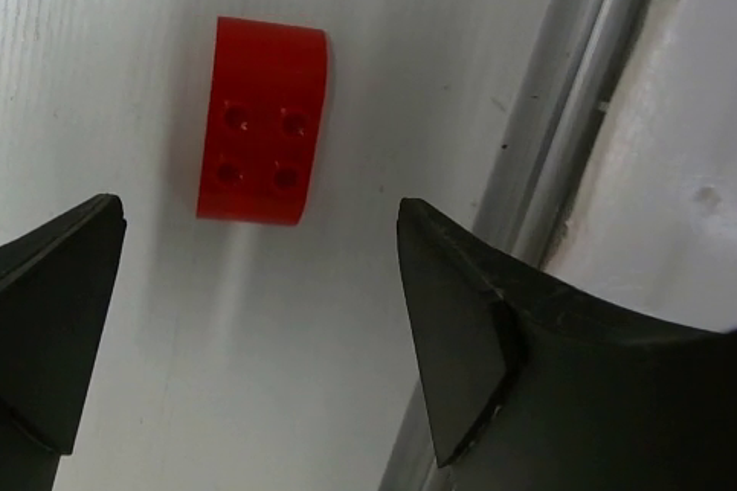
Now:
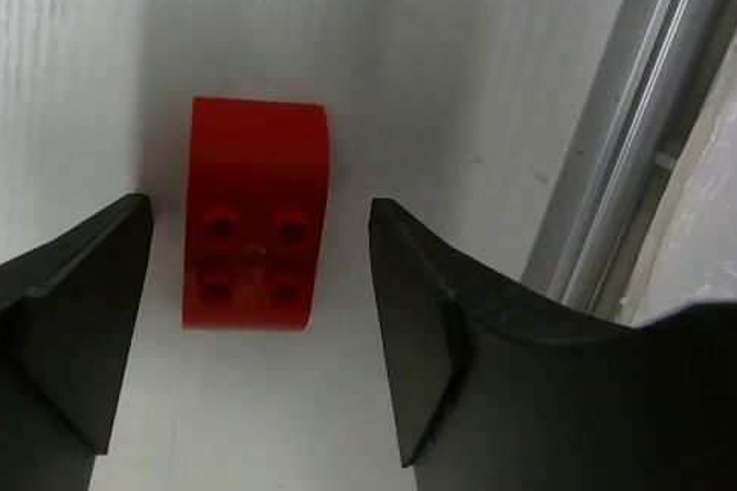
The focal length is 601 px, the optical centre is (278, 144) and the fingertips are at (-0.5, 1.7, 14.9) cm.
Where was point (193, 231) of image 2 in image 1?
[213, 118]
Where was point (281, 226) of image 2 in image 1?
[286, 118]
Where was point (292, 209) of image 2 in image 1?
[295, 107]
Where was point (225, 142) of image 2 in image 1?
[242, 53]
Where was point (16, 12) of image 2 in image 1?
out of view
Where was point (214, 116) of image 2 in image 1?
[234, 33]
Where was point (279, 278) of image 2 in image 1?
[283, 162]
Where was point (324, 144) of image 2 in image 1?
[323, 61]
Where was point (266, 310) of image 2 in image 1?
[270, 189]
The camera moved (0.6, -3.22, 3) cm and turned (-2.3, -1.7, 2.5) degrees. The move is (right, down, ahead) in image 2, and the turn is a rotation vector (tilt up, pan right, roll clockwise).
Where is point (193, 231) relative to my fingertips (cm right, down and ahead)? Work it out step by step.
Same point in image 1: (213, 118)
Lens distortion: small
With the camera's turn undone = (213, 118) rotated by (2.3, 1.7, -2.5) degrees = (229, 96)
Disparity in y = 96 - 231 = -135 px
Pixels from centre = 96 - 144 = -48 px
Depth = (focal length × move down - pixels from centre × move ahead) / disparity = (601 × (-3.22) - (-48) × 3) / (-135) = (-1935.22 - (-144)) / (-135) = -1791.22 / (-135) = 13.3 cm
Right of the camera = (x - centre x) × depth / focal length = (193 - 278) × 13.3 / 601 = -1.9 cm
Down from the camera = (y - centre y) × depth / focal length = (231 - 144) × 13.3 / 601 = 1.9 cm
Offset = (right, down, depth) - fingertips = (-1.9, 1.9, 13.3) - (-0.5, 1.7, 14.9) = (-1.4, 0.2, -1.6) cm
Between the fingers? maybe
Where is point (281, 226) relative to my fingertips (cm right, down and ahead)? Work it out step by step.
Same point in image 1: (286, 118)
Lens distortion: small
With the camera's turn undone = (286, 118) rotated by (2.3, 1.7, -2.5) degrees = (302, 93)
Disparity in y = 93 - 226 = -133 px
Pixels from centre = 93 - 144 = -51 px
Depth = (focal length × move down - pixels from centre × move ahead) / disparity = (601 × (-3.22) - (-51) × 3) / (-133) = (-1935.22 - (-153)) / (-133) = -1782.22 / (-133) = 13.4 cm
Right of the camera = (x - centre x) × depth / focal length = (281 - 278) × 13.4 / 601 = 0.1 cm
Down from the camera = (y - centre y) × depth / focal length = (226 - 144) × 13.4 / 601 = 1.8 cm
Offset = (right, down, depth) - fingertips = (0.1, 1.8, 13.4) - (-0.5, 1.7, 14.9) = (0.6, 0.1, -1.5) cm
Between the fingers? maybe
